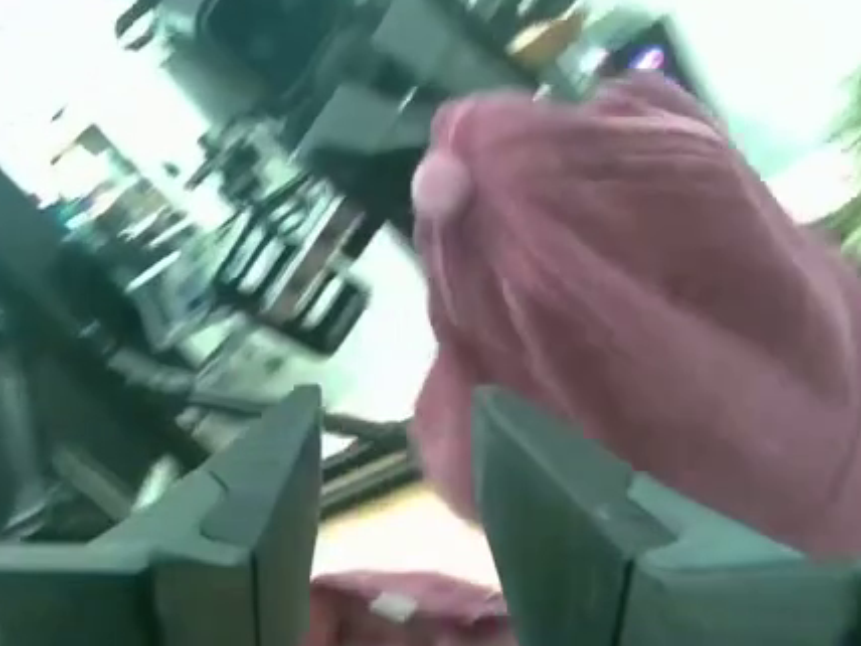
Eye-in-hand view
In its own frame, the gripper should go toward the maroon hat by 5.3 centimeters right and 1.0 centimeters up.
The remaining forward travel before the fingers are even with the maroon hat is 3.3 centimeters.
